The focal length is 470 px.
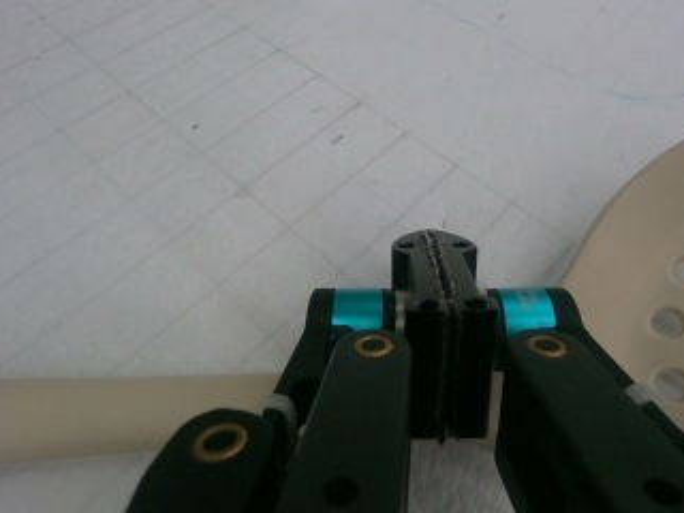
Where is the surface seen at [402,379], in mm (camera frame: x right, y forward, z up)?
(8, 62, -17)

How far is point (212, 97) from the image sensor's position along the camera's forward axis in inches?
5.90

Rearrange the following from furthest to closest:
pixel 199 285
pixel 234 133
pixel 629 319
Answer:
pixel 234 133 > pixel 199 285 > pixel 629 319

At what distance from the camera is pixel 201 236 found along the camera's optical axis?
122 mm

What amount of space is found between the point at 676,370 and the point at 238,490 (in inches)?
3.50

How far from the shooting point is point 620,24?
161 mm

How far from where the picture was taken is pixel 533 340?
69mm

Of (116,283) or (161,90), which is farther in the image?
(161,90)

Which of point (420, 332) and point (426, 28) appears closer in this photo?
point (420, 332)

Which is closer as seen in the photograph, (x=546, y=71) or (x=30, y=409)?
(x=30, y=409)

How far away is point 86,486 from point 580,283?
0.11 m

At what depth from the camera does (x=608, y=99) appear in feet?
0.46

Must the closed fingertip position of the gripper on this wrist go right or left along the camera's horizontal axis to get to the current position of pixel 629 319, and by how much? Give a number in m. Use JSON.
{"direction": "right", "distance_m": 0.043}

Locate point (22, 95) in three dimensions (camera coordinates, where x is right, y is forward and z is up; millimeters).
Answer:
(-100, 154, 51)

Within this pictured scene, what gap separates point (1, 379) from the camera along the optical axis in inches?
4.29

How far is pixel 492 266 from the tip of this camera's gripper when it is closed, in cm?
2.0

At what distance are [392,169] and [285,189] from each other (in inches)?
1.20

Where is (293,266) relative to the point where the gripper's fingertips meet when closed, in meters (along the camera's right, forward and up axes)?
(-0.030, 0.005, 0.006)

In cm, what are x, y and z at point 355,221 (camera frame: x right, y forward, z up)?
(0.4, 12.3, 0.9)

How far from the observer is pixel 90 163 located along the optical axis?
13.7 centimetres

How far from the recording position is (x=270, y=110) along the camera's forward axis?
0.15m

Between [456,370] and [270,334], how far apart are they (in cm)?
4.8

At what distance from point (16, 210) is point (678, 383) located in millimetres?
165

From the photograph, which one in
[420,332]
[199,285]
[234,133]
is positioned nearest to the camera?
[420,332]

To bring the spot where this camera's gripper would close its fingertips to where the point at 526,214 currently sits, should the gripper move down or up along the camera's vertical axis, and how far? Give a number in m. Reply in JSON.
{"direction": "up", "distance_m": 0.020}

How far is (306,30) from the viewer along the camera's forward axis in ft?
0.55

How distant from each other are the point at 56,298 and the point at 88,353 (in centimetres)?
1.7
